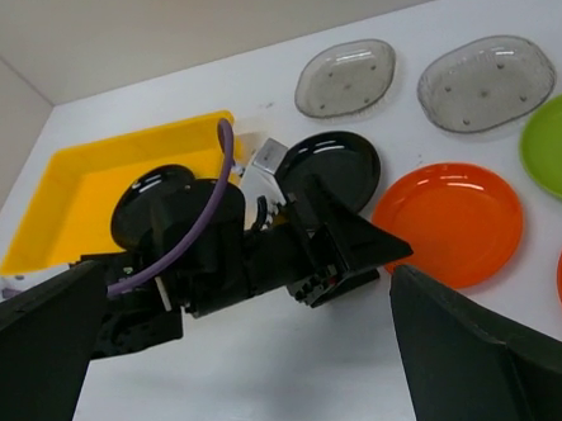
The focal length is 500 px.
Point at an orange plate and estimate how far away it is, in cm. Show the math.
Pixel: (458, 214)
Edges: (391, 187), (513, 252)
Apparent span = sqrt((513 - 391)^2 + (252 - 187)^2) = 138 px
Real span: about 14.7 cm
Depth = focal length * real span / apparent span = 500 * 14.7 / 138 = 53.3 cm
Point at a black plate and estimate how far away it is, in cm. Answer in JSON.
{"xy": [345, 160], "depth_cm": 63.0}
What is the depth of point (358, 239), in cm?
44.0
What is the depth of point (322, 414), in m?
0.481
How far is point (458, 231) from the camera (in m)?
0.515
